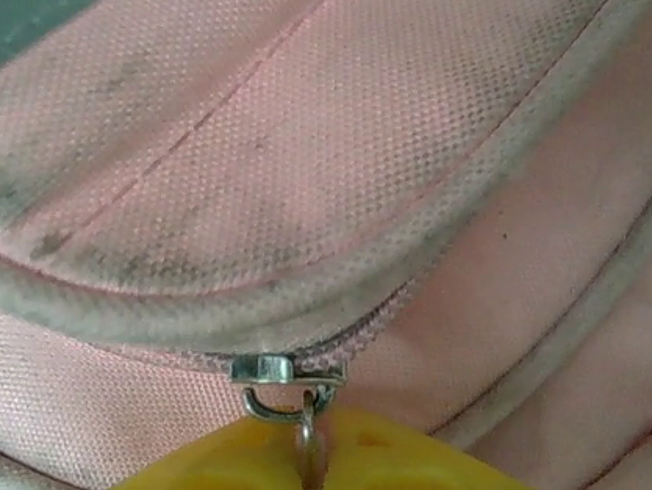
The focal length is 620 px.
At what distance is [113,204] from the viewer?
7.5 centimetres

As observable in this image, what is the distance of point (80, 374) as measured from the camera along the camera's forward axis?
0.295ft

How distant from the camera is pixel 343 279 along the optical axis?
0.07 m

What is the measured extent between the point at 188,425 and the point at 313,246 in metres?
0.04

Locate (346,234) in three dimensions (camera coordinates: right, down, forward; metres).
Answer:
(0.002, -0.001, 0.077)

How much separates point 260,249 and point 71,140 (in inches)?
1.09

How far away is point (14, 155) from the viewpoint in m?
0.07

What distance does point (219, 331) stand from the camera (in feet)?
0.24

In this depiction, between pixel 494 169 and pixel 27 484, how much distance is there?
0.08m

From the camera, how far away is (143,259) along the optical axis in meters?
0.07

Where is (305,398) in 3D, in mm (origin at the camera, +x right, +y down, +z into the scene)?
(-3, 21, 86)

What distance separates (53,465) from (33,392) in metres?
0.01

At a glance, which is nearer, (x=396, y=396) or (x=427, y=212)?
(x=427, y=212)

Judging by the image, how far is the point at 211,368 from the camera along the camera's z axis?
0.09 meters

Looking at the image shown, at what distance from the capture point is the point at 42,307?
70mm

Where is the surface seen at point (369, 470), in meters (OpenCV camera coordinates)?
(0.005, 0.026, 0.073)

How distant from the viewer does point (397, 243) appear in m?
0.08
